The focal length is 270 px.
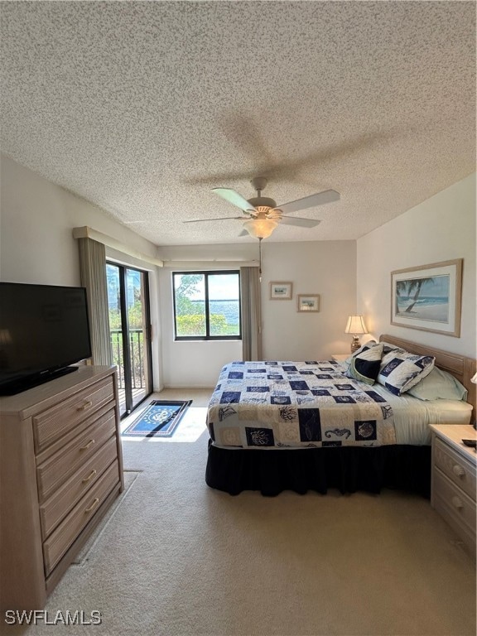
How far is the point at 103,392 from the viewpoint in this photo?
6.46 ft

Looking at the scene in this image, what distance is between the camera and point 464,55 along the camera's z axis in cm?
111

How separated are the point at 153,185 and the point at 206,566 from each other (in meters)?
2.74

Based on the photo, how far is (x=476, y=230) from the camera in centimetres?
215

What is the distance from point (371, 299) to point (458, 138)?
256cm

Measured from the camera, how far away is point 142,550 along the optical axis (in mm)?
1727

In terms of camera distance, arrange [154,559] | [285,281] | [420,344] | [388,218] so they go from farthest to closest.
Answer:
[285,281]
[388,218]
[420,344]
[154,559]

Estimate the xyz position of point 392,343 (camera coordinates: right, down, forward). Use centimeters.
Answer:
(189, 31, 335)

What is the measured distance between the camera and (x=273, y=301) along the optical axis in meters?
4.74

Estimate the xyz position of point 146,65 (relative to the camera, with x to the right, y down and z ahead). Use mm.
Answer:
(-381, -1045, 1125)

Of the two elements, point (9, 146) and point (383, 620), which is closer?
point (383, 620)

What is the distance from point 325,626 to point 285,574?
29cm

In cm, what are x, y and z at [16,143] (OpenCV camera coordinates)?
(-136, -107, 167)

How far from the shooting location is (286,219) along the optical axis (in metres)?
2.43

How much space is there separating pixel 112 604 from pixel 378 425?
202 centimetres

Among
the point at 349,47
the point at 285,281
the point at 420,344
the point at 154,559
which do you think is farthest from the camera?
the point at 285,281

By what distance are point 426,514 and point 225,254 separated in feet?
13.2

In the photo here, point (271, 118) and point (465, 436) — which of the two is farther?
point (465, 436)

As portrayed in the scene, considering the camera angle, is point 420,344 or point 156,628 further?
point 420,344

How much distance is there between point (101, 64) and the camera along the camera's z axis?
112 centimetres

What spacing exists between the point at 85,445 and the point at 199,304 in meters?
3.38

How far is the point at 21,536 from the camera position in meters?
1.35

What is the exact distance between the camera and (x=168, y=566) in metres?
1.61
